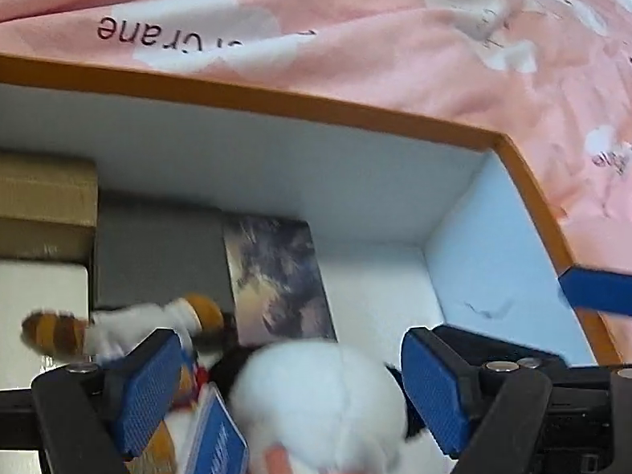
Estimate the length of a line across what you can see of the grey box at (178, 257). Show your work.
Actual size: about 6.9 cm
Opposite edges: (94, 257), (226, 258)
Size in pixels = sqrt((226 - 94)^2 + (258 - 257)^2) = 132 px
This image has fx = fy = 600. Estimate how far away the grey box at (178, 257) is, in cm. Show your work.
Distance from the camera = focal length * actual size / size in pixels = 600 * 6.9 / 132 = 31.4 cm
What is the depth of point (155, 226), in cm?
31.3
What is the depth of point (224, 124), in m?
0.299
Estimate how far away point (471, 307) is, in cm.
36.2
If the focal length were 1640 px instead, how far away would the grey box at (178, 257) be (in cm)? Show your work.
Distance from the camera = focal length * actual size / size in pixels = 1640 * 6.9 / 132 = 85.7 cm
